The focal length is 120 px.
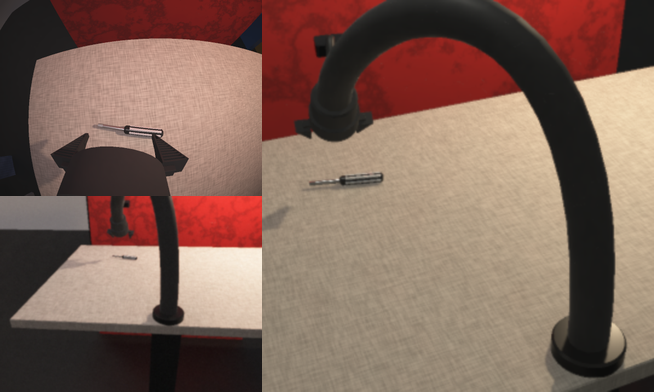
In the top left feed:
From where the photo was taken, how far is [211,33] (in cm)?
57.9

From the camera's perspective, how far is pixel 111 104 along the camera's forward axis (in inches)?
9.33

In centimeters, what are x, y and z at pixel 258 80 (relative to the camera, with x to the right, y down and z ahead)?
(49.1, -6.8, 25.5)

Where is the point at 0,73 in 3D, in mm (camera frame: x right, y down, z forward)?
(-2633, -502, 1258)

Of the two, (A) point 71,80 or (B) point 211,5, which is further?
(B) point 211,5

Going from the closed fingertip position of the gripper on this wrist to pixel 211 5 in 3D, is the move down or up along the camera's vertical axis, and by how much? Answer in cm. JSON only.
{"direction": "up", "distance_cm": 52.1}

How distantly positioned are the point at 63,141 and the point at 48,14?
272.0cm

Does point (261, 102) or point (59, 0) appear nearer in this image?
point (261, 102)

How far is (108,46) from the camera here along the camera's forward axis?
27.2 cm

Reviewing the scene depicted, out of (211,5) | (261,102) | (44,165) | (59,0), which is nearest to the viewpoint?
(44,165)

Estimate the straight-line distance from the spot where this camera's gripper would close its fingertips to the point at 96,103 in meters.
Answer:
0.13

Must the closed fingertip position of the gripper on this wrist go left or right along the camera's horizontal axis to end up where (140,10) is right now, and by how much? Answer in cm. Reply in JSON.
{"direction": "right", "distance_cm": 5.7}

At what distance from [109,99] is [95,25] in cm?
48.4

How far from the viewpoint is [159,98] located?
0.24 meters

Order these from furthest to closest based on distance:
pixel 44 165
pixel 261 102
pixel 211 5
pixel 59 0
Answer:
1. pixel 211 5
2. pixel 59 0
3. pixel 261 102
4. pixel 44 165

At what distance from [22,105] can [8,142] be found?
0.68 m

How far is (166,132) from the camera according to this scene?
0.731ft

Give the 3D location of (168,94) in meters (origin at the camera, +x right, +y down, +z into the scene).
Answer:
(0.079, -0.008, 0.242)

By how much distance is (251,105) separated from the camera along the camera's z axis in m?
0.23

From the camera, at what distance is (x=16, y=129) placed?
1023 mm

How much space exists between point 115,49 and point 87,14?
14.02 inches

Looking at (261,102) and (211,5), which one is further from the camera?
(211,5)

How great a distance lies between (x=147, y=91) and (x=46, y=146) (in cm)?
27.0

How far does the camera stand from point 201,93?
242mm

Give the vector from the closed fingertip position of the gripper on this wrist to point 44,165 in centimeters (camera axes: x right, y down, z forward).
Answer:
(-20.3, 12.6, 7.4)

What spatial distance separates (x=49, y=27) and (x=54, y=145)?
2195 mm

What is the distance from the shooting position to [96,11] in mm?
423
